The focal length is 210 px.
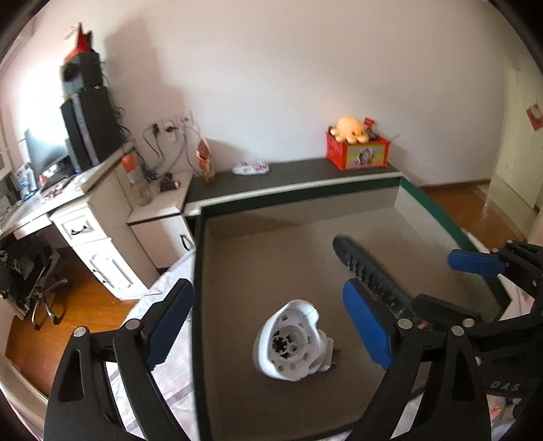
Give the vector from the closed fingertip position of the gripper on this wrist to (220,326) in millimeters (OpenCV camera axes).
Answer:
(-41, 58, 37)

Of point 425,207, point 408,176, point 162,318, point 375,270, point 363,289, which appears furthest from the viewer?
point 408,176

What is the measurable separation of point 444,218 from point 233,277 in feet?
0.83

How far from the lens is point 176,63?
29.07 inches

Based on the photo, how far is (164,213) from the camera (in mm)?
839

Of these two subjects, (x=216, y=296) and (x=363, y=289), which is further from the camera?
(x=216, y=296)

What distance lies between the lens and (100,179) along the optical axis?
663mm

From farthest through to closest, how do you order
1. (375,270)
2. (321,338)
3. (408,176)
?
1. (408,176)
2. (375,270)
3. (321,338)

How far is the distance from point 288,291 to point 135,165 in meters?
0.91

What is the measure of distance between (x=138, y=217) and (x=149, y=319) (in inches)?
37.45

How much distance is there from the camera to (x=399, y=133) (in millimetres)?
1134

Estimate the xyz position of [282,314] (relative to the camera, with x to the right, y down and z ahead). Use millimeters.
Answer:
(11, 61, 131)

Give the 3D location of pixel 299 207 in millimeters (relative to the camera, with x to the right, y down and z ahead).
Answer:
(40, -19, 249)

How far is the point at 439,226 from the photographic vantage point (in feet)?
0.62

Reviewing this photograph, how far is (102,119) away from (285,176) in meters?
0.97

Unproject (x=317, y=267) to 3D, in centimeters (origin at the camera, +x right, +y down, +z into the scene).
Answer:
(5.4, 4.6, 21.5)

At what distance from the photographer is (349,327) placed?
15.8 centimetres

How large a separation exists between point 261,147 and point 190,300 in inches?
43.36

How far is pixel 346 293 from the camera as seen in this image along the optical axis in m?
0.11

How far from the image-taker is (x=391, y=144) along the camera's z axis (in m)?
1.18

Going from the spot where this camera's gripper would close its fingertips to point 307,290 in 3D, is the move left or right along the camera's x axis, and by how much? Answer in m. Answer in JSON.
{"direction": "right", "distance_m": 0.040}

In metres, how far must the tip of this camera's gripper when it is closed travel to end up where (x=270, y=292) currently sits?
0.07

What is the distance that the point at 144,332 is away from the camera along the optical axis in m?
0.07

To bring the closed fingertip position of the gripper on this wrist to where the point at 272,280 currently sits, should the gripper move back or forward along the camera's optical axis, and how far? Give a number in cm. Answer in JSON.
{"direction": "forward", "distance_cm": 7.7}

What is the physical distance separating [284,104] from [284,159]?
0.32m

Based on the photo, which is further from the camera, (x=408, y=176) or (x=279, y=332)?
(x=408, y=176)
